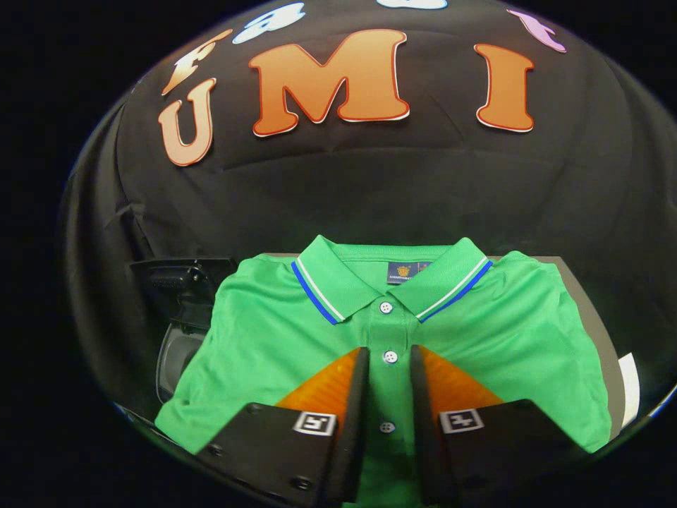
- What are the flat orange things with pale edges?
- They are large cut-out letters.
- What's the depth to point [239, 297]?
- 7.7 in
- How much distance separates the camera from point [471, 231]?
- 23.4 in
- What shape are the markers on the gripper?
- The markers on the gripper are square.
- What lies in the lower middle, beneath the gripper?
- a green polo shirt
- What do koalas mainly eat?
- eucalyptus leaves
